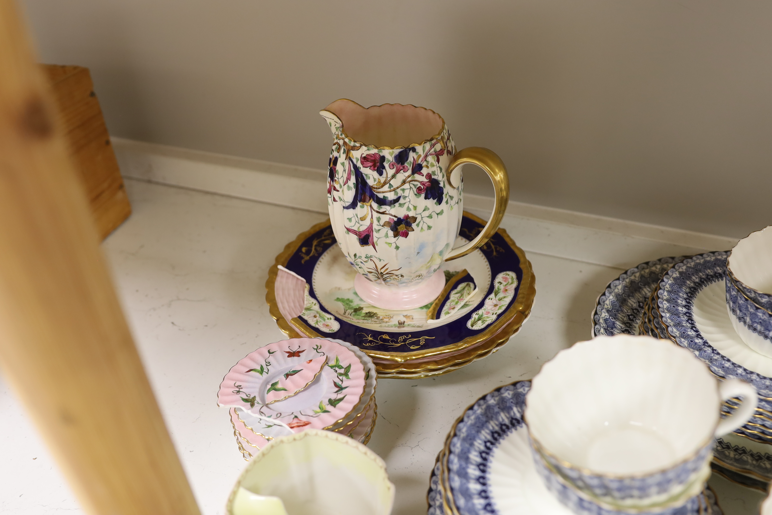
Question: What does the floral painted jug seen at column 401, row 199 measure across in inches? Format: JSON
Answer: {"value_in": 6.1}

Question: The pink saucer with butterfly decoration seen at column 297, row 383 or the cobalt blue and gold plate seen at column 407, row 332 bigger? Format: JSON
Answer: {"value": "cobalt blue and gold plate"}

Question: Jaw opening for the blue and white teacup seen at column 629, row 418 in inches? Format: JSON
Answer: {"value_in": 3.9}

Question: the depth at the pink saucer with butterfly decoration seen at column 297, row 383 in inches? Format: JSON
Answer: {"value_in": 22.4}

